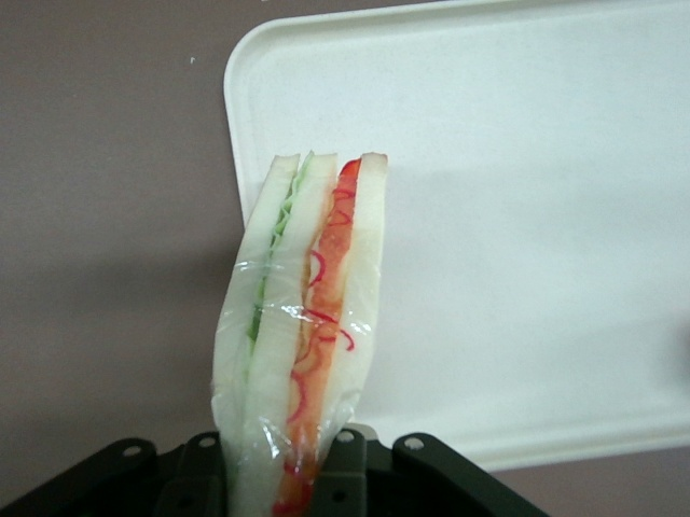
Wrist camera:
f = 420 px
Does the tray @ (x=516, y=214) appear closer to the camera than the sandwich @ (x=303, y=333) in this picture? No.
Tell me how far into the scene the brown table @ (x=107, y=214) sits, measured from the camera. Around 0.233 m.
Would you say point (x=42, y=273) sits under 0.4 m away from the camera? Yes.
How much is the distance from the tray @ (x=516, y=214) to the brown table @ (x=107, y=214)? Around 0.233 m.
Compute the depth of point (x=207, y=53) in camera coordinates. Around 0.223 m.
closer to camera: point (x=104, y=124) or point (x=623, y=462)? Point (x=104, y=124).
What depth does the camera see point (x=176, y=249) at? Around 0.237 m.
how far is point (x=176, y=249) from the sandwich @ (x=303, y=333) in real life Around 0.149 m.
